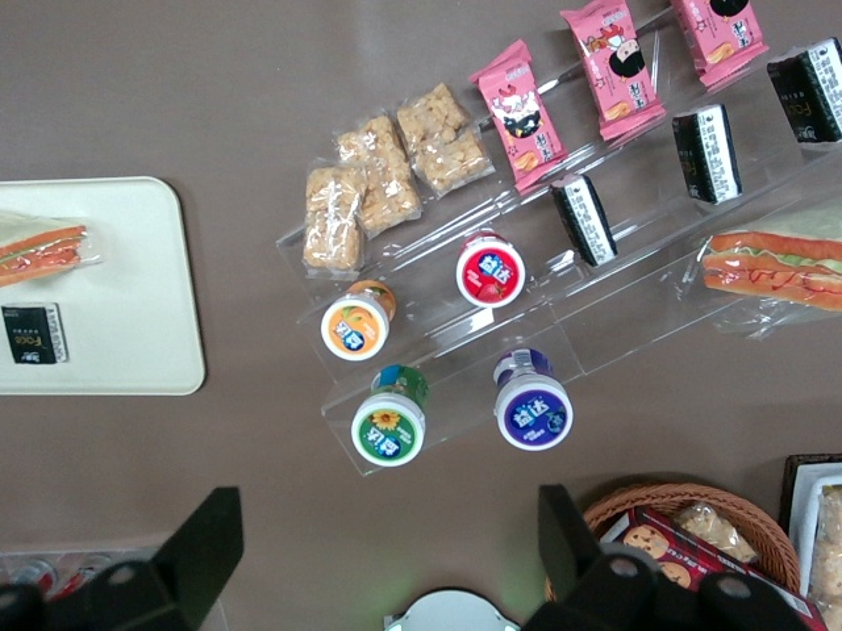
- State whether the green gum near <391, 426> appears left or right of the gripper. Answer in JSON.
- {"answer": "left"}
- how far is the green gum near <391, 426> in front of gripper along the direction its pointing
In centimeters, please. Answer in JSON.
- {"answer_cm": 21.6}
